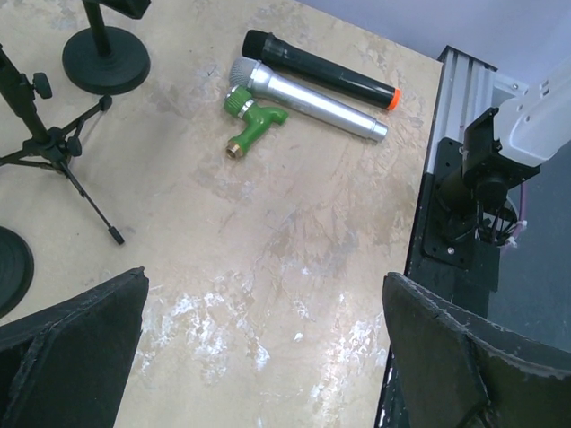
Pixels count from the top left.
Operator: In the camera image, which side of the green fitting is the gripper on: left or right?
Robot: Right
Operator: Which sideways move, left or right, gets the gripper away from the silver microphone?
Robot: Left
